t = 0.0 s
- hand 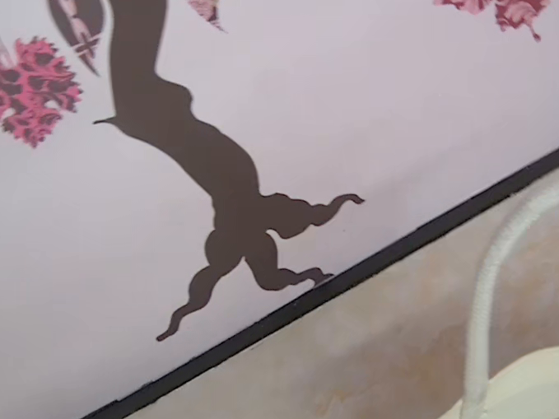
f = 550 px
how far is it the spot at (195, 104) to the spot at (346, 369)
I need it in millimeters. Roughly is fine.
259 mm
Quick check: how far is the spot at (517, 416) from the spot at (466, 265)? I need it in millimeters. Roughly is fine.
224 mm
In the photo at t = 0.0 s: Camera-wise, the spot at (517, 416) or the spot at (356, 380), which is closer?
The spot at (517, 416)
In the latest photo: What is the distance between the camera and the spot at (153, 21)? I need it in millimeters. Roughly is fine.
412 mm
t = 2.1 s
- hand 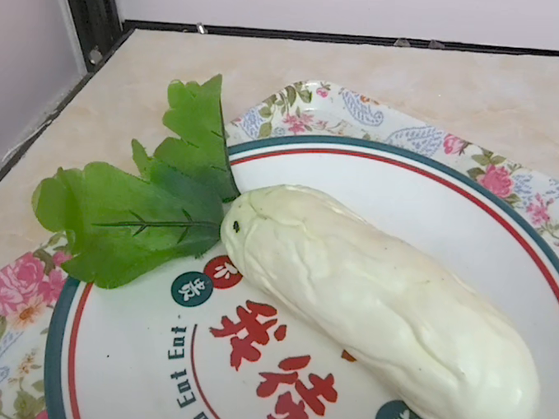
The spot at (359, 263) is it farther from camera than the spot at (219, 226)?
No
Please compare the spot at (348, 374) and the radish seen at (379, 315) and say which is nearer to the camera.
The radish seen at (379, 315)
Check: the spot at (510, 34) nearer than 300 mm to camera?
No
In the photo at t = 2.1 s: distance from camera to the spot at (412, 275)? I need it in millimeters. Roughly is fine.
184 mm
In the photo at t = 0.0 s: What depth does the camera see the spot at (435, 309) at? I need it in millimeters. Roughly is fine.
527 mm
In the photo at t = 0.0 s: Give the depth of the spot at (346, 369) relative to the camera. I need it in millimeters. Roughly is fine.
510 mm
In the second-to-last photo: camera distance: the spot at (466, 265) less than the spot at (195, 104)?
No
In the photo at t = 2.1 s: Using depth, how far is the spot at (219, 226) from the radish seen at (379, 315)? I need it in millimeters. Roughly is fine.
91 mm
